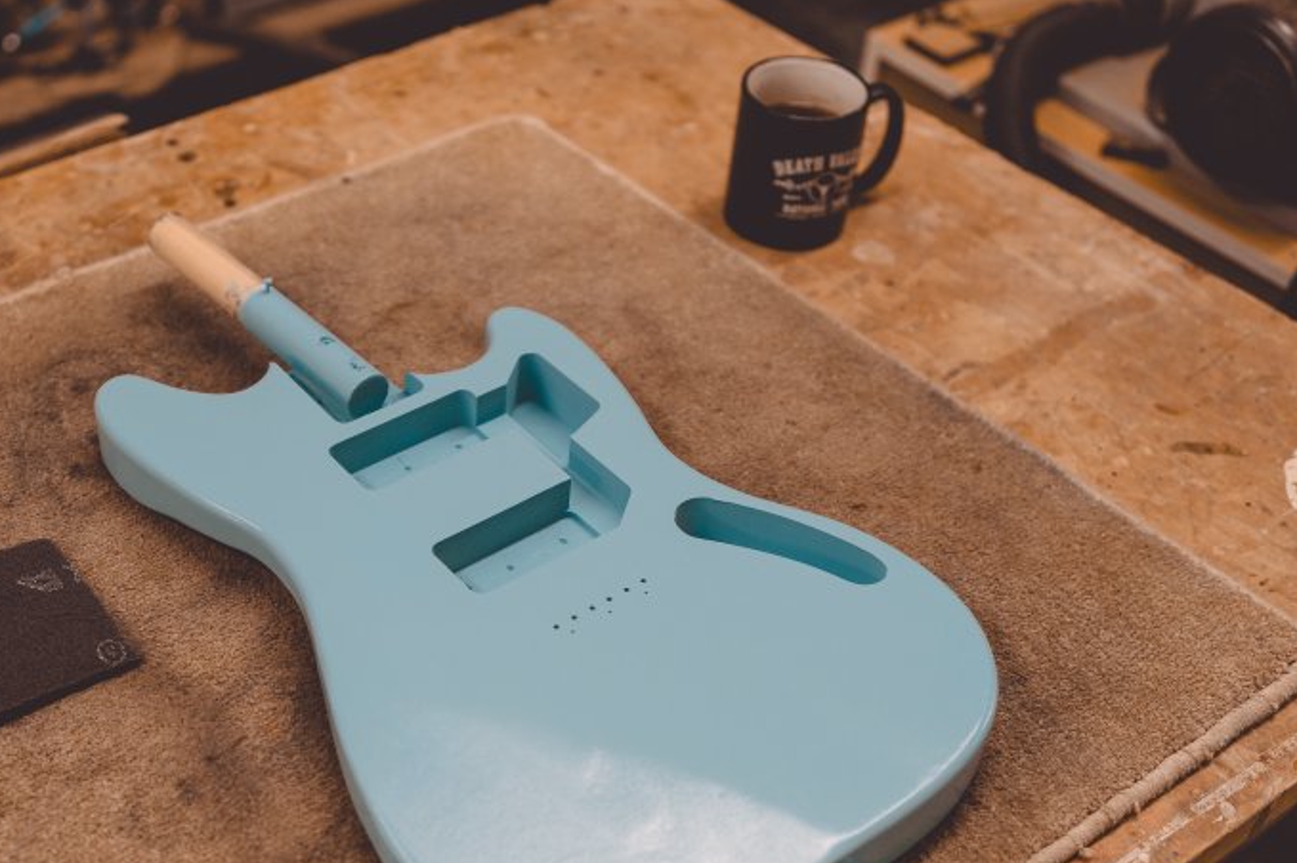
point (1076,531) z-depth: 105.1 cm.
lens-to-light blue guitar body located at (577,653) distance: 92.9 cm.
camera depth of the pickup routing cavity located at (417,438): 106.2 cm.
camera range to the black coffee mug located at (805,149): 117.4 cm.
